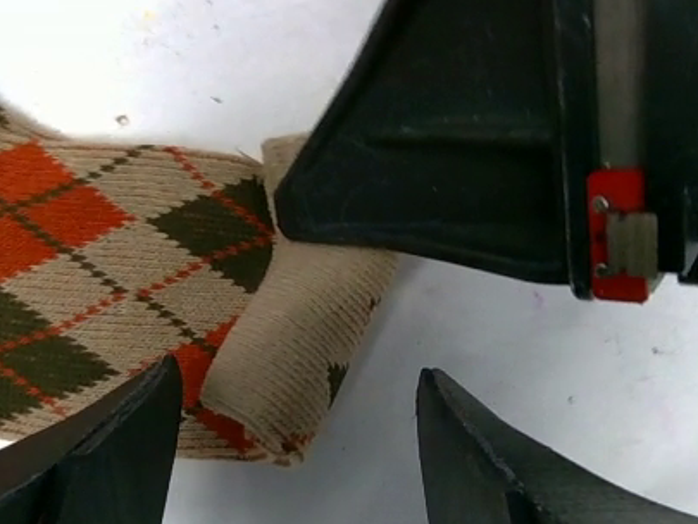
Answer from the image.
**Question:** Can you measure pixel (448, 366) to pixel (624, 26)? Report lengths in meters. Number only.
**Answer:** 0.110

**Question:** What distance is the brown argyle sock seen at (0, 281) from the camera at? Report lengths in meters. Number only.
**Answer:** 0.163

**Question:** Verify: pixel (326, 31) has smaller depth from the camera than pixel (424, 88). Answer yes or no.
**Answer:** no

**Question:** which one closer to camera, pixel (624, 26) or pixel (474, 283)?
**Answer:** pixel (624, 26)

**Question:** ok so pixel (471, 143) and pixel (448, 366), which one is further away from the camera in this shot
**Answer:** pixel (448, 366)

